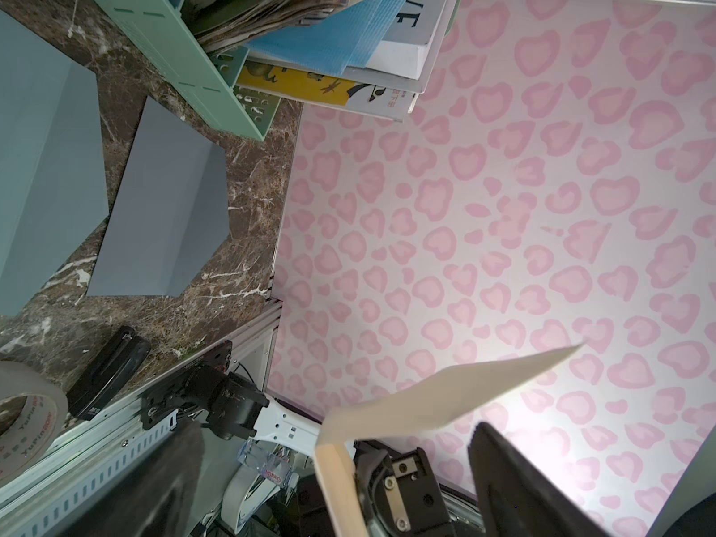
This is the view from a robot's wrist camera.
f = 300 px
I need to know which is nearer the camera, the surface at x=658, y=350 or the surface at x=27, y=429.
The surface at x=27, y=429
closest to cam between the surface at x=653, y=386 and the surface at x=215, y=57?
The surface at x=215, y=57
Can you estimate how far the surface at x=527, y=305 is from the surface at x=653, y=386 in cm?
About 26.7 centimetres
The surface at x=215, y=57 to the surface at x=27, y=429, how far in cm?
About 41.4 centimetres
how far away is the surface at x=517, y=37 from the camera in this shot
(Unit: cm)
About 57.9 centimetres
